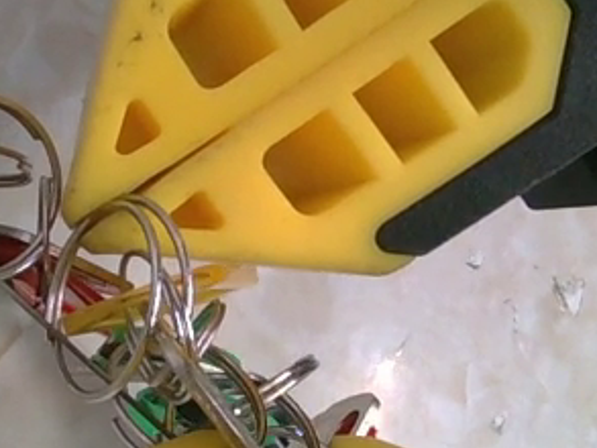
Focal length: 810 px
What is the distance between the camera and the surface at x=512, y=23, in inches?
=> 3.6 in
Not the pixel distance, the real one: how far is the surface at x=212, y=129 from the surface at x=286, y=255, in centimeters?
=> 1.7 cm
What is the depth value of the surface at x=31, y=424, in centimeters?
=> 19.6 cm
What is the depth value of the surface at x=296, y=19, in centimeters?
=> 9.8 cm
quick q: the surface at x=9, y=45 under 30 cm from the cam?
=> Yes
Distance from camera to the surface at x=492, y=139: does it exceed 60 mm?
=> Yes
